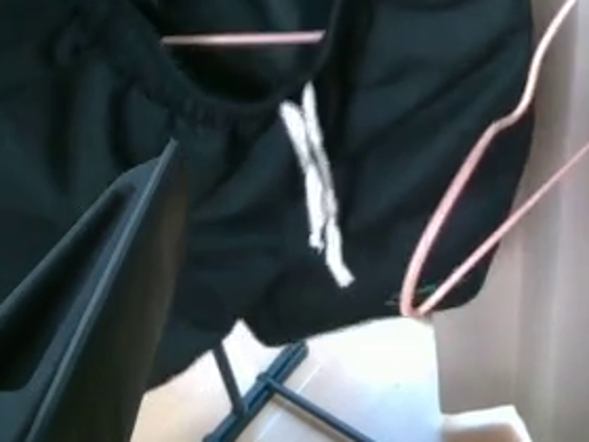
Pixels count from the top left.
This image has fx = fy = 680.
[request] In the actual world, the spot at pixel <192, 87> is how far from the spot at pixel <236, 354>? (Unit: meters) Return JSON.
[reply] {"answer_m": 1.125}
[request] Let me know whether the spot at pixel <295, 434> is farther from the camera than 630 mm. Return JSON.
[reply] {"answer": true}
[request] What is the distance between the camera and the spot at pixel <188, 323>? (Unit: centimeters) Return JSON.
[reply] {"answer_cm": 52.9}
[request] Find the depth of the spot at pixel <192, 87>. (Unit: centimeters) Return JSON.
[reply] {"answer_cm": 41.7}
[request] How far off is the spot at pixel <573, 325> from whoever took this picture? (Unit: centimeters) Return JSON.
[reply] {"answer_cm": 89.2}
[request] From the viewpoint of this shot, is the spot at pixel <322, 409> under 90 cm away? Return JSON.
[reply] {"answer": false}
